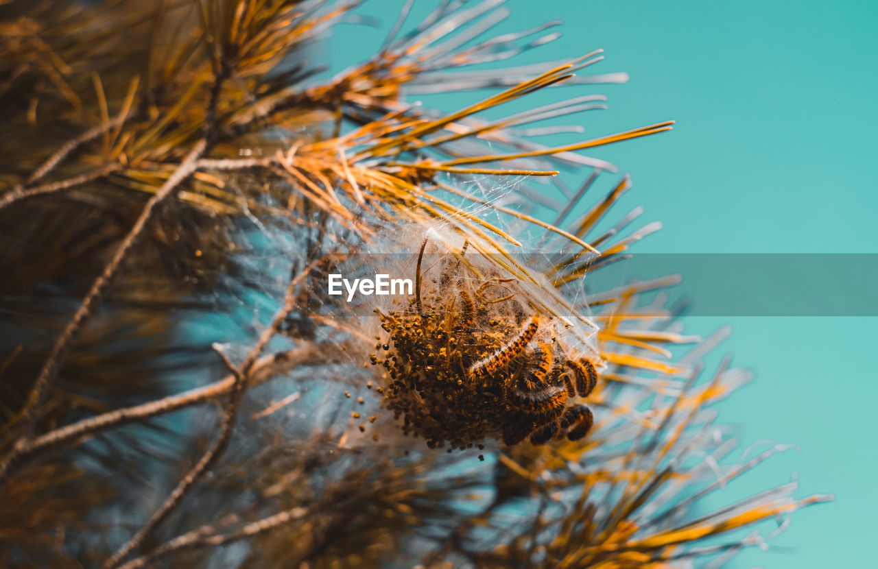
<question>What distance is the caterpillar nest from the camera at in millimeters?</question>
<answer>Around 181 mm</answer>
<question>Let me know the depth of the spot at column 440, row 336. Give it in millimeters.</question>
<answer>Around 185 mm</answer>
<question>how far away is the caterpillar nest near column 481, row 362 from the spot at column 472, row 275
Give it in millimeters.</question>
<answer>Around 27 mm</answer>
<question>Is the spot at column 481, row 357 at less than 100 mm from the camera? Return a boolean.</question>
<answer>False</answer>
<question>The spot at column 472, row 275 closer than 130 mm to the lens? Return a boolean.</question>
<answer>False</answer>
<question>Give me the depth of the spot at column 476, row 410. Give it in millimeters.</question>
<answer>Around 187 mm</answer>
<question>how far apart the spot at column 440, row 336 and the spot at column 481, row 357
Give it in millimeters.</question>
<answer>Around 14 mm</answer>
